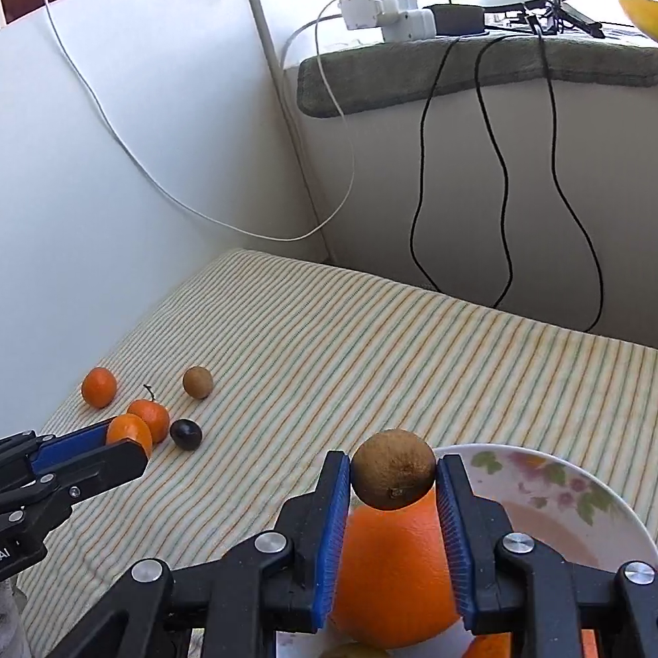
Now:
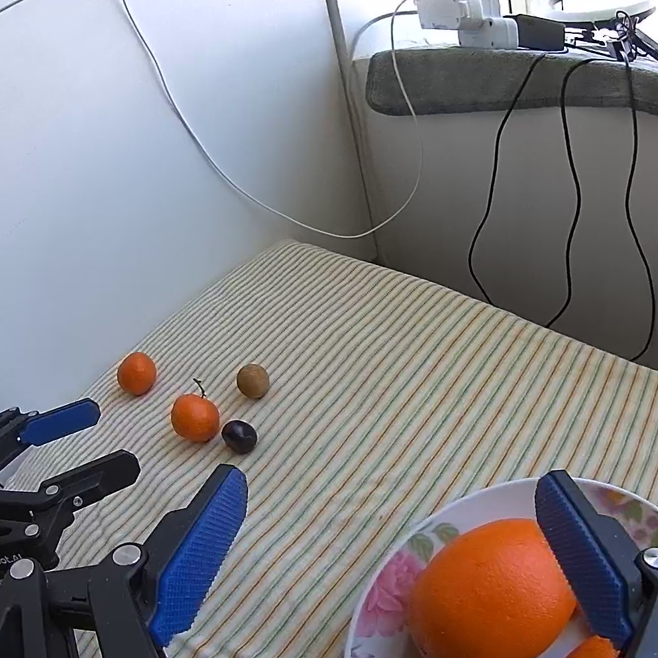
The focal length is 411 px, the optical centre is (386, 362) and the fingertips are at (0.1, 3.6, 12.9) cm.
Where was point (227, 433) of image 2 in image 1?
[174, 431]
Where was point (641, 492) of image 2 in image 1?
[574, 455]
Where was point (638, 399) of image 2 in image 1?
[569, 364]
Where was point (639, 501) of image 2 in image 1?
[563, 465]
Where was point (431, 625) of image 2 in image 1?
[338, 596]
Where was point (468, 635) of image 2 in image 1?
[375, 604]
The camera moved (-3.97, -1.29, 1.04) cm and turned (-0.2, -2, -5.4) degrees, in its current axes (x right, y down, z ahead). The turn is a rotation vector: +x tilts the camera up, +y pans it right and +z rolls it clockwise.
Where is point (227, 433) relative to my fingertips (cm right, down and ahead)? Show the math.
Match in image 1: (174, 431)
Lens distortion: too large to triangulate
Depth by eye ≈ 25.2 cm
Right of the camera ≈ -10.4 cm
Down from the camera ≈ 4.6 cm
From the fingertips = (right, down, depth) − fingertips = (-10.4, 4.6, 25.2) − (0.1, 3.6, 12.9) = (-10.5, 1.0, 12.3) cm
Would the fingertips close on that exact spot? no
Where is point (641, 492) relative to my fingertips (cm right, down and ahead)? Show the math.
Match in image 1: (574, 455)
Lens distortion: too large to triangulate
Depth by eye ≈ 19.5 cm
Right of the camera ≈ 14.8 cm
Down from the camera ≈ 7.5 cm
From the fingertips = (right, down, depth) − fingertips = (14.8, 7.5, 19.5) − (0.1, 3.6, 12.9) = (14.7, 3.9, 6.6) cm
Would the fingertips close on that exact spot? no
